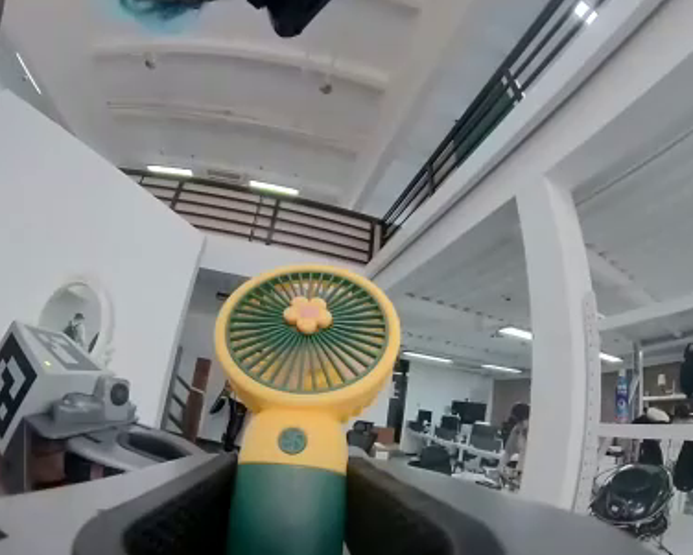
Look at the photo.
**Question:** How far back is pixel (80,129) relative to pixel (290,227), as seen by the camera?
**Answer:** 82 centimeters

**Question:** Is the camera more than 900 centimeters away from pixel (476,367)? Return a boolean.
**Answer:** false

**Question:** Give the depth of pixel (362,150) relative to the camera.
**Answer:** 612 centimeters

